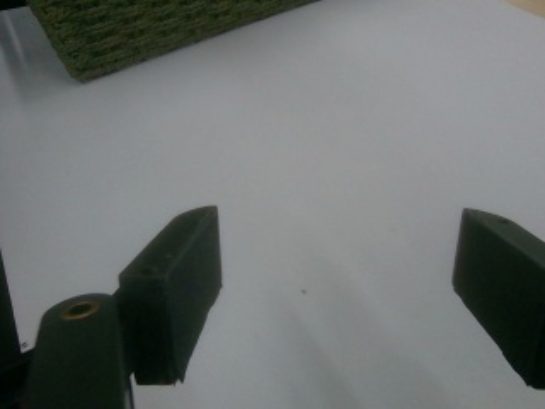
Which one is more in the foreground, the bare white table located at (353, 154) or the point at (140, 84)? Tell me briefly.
Closer: the bare white table located at (353, 154)
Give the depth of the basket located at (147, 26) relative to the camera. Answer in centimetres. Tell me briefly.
The basket located at (147, 26) sits about 32.9 cm away.
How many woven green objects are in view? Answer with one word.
One
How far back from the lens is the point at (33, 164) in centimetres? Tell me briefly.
27.3 cm.
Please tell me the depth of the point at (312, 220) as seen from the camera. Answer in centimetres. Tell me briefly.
Close to 22.1 cm.
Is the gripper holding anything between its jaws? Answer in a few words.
No, nothing is held.
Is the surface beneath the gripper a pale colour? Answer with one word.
Yes
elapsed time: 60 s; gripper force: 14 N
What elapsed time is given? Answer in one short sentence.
The elapsed time is 60 s.
